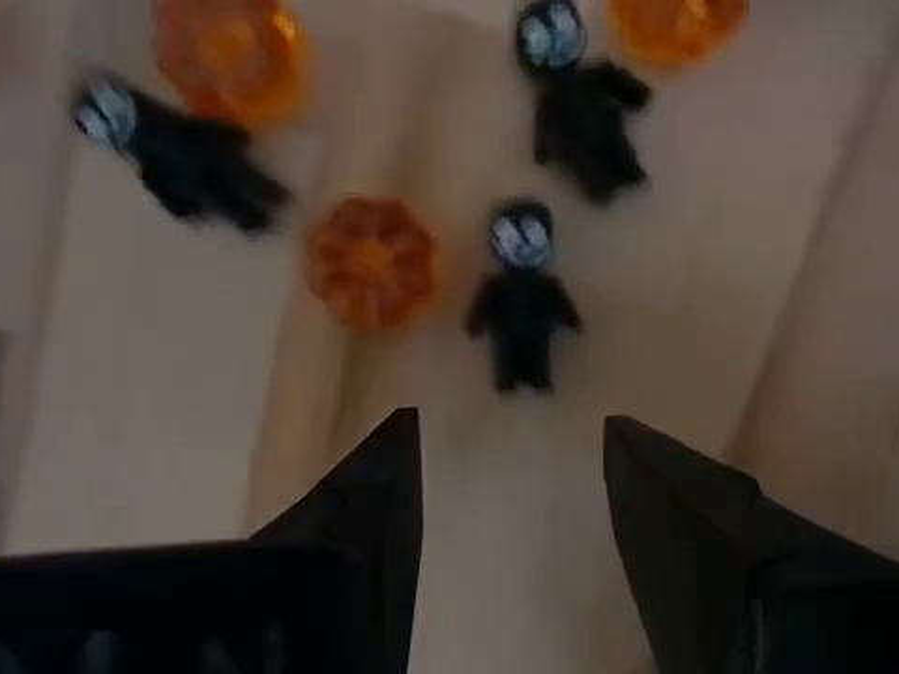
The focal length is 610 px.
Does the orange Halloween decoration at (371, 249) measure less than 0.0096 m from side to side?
no
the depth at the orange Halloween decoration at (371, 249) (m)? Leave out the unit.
0.107
